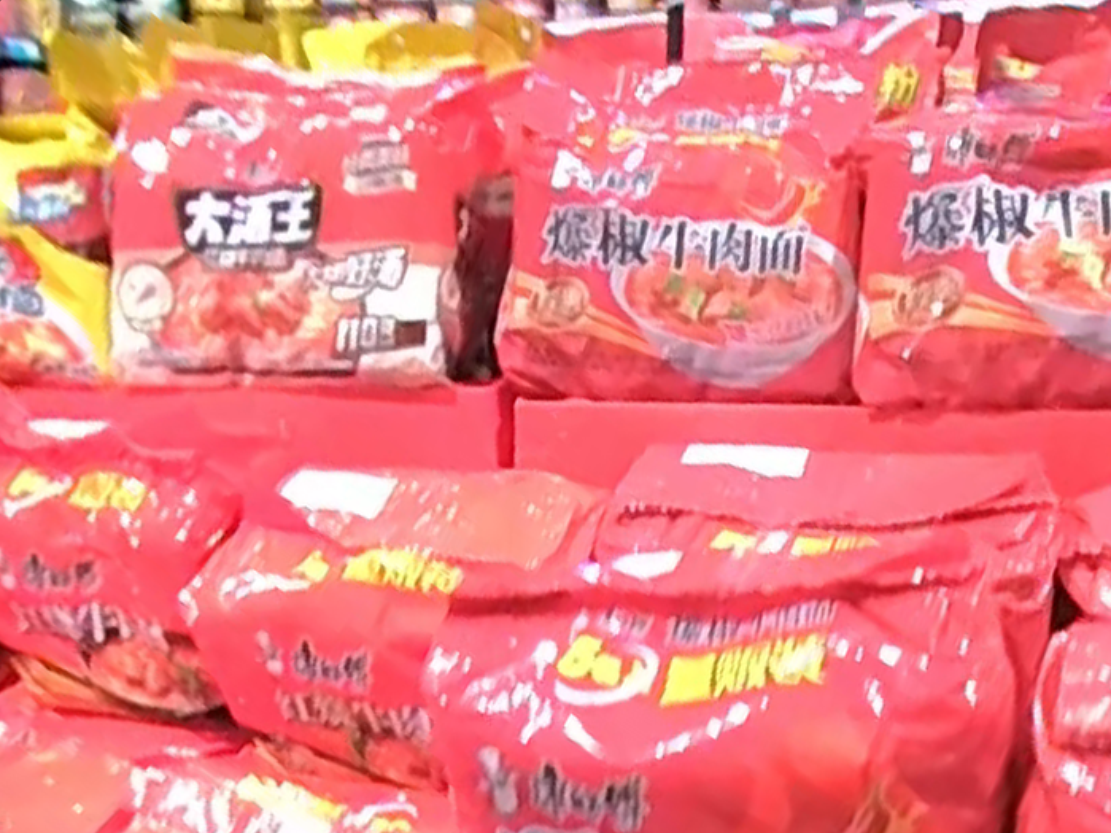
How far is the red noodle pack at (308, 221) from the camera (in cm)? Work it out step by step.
Edge pixels: (109, 221), (509, 221)
True size ≈ 23.7 cm
Size in the image = 509 - 109 = 400 px
Focal length ≈ 1170 px
Distance = focal length · true size / size in the image = 1170 · 23.7 / 400 = 69.3 cm
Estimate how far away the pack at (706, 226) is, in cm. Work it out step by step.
Edge pixels: (512, 226), (860, 226)
True size ≈ 19.5 cm
Size in the image = 860 - 512 = 348 px
Distance = focal length · true size / size in the image = 1170 · 19.5 / 348 = 65.6 cm
